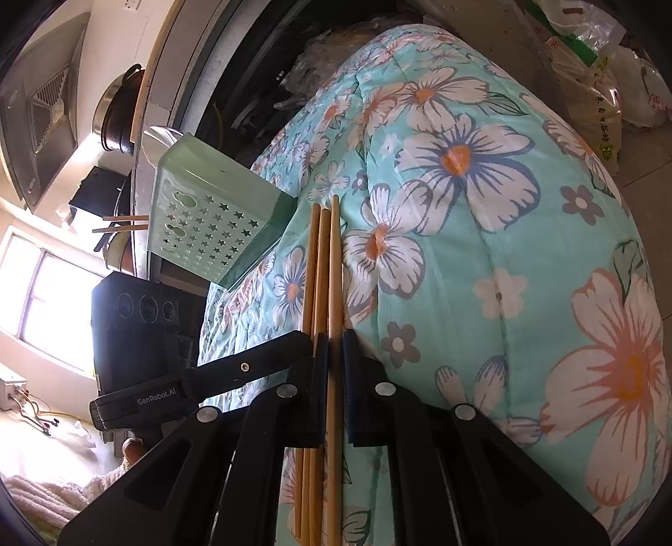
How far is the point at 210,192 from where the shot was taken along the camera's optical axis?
0.20 m

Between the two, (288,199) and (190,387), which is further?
(288,199)

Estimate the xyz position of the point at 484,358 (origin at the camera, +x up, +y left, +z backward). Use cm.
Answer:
(-2.4, -4.4, -6.3)

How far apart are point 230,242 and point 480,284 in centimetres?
25.2

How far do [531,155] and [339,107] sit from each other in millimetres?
221

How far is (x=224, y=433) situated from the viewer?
0.06 meters

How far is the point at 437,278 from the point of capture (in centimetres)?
8.6

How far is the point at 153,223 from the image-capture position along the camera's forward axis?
0.807 ft

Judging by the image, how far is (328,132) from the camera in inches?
8.96

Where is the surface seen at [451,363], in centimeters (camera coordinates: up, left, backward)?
(-2.7, -3.7, -7.1)

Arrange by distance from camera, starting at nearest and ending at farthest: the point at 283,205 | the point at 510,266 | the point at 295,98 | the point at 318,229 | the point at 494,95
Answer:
the point at 510,266 → the point at 494,95 → the point at 318,229 → the point at 283,205 → the point at 295,98

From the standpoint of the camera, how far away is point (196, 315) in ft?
5.50

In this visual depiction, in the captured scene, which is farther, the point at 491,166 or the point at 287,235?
the point at 287,235

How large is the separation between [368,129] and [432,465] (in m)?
0.18

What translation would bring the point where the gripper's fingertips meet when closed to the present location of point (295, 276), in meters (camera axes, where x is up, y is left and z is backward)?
(0.037, 0.029, -0.060)

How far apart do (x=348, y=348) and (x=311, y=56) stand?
514mm

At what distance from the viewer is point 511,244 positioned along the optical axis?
0.07 m

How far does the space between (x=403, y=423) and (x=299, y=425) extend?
0.03 meters

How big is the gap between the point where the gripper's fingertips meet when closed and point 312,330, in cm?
2.2

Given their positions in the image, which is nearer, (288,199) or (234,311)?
(288,199)

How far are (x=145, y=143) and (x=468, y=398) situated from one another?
13.01 inches

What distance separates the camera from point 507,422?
0.168ft

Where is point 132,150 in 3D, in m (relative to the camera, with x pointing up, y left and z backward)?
(0.389, 0.614, -0.539)

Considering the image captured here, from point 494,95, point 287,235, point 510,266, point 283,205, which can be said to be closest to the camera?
point 510,266

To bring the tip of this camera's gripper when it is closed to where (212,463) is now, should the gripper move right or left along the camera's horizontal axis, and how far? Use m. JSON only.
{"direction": "left", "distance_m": 0.034}

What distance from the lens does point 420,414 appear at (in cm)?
6.5

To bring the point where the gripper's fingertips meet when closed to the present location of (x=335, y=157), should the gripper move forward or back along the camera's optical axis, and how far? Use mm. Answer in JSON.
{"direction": "forward", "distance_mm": 59}
